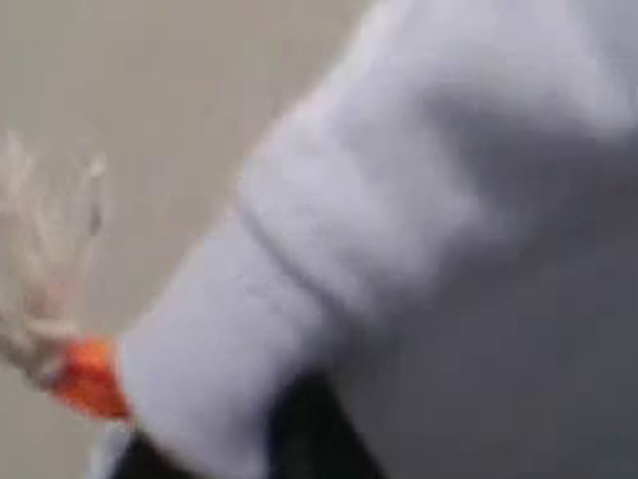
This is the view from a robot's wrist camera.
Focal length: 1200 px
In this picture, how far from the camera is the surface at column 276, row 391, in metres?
0.109 metres

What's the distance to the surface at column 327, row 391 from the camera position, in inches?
4.5 inches

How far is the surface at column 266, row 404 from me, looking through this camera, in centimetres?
10.6 centimetres

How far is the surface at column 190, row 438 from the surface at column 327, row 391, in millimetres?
17 millimetres

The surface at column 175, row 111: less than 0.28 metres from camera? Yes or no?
No

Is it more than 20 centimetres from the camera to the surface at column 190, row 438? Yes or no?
No

